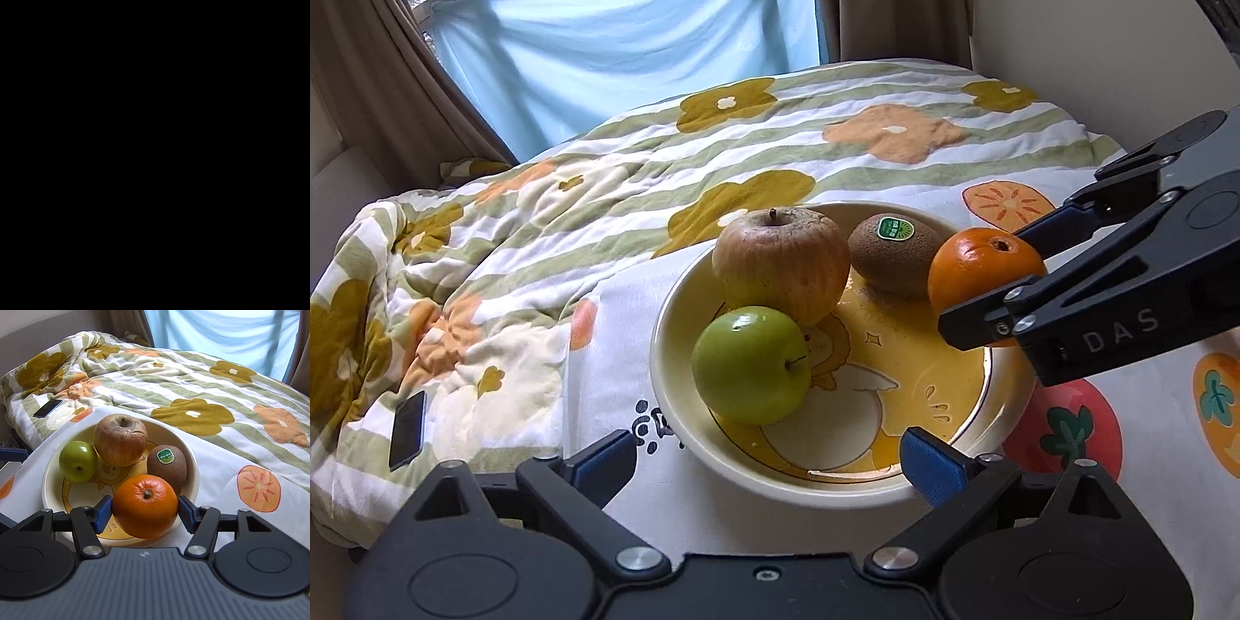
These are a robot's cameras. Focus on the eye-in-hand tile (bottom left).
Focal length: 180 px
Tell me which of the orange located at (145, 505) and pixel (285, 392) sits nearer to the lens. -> The orange located at (145, 505).
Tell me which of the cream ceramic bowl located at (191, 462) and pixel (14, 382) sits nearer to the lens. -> The cream ceramic bowl located at (191, 462).
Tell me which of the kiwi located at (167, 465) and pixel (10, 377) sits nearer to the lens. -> The kiwi located at (167, 465).
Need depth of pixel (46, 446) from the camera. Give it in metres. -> About 0.274 metres.
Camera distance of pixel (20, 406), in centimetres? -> About 65.2 centimetres.
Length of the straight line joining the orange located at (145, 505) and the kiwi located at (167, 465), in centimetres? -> About 9.2 centimetres.
